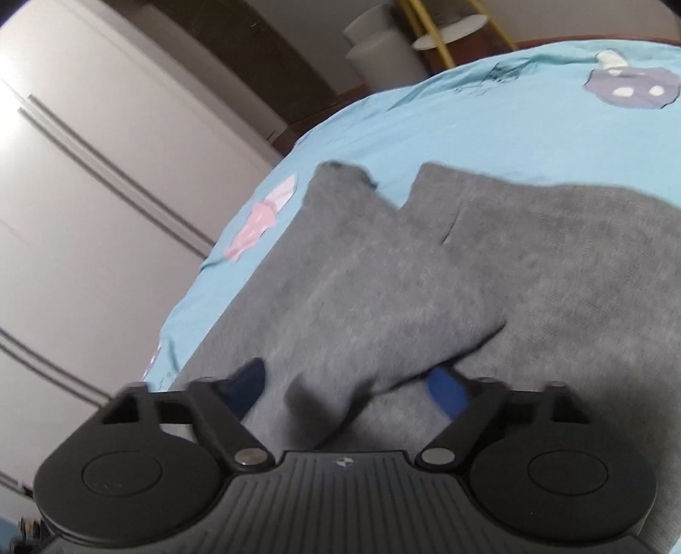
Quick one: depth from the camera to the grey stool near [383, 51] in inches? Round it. 46
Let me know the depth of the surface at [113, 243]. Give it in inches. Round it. 37
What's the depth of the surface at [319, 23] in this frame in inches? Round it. 56
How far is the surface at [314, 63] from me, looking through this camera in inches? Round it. 71
